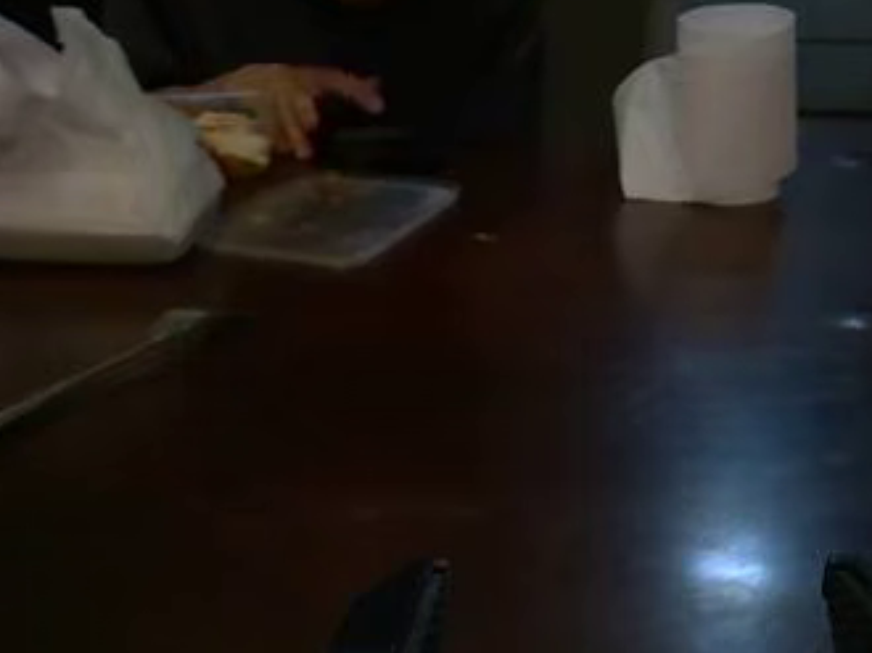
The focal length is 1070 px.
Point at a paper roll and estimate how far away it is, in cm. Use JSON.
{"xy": [733, 104], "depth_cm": 69.4}
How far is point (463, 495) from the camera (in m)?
0.37
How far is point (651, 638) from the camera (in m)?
0.30
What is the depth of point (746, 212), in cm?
69.7
